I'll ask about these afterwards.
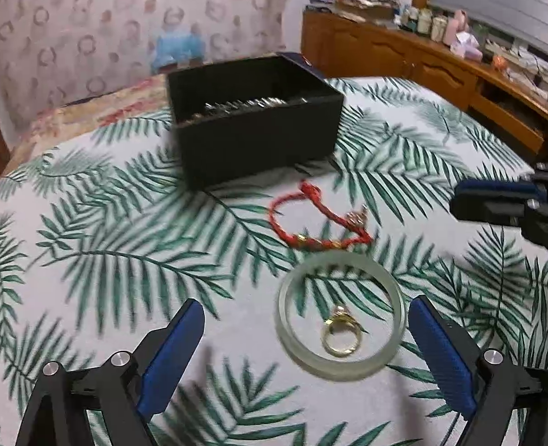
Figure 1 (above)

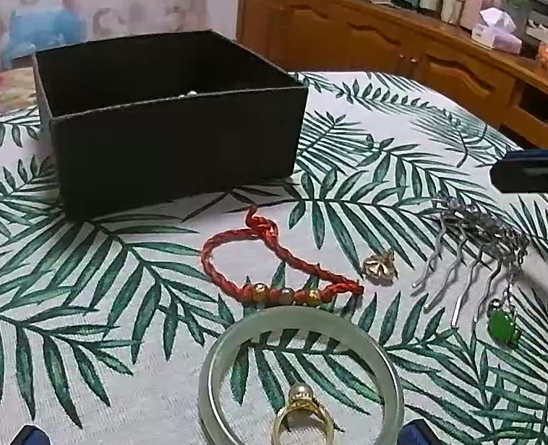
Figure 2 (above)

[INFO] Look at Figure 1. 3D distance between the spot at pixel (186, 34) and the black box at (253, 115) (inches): 78
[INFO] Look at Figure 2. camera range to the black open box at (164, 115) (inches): 8
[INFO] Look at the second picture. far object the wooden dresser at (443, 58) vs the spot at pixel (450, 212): wooden dresser at (443, 58)
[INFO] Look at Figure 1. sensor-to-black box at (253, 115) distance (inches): 7
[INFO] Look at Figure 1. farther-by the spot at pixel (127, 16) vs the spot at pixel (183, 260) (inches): 44
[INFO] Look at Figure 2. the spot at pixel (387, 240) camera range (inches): 9
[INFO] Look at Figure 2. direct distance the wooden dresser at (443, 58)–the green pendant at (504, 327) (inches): 52
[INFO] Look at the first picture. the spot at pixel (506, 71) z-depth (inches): 34
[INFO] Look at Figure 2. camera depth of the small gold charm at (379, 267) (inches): 8
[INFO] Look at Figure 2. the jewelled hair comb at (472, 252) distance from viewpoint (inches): 9
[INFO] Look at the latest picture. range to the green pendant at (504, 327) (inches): 7
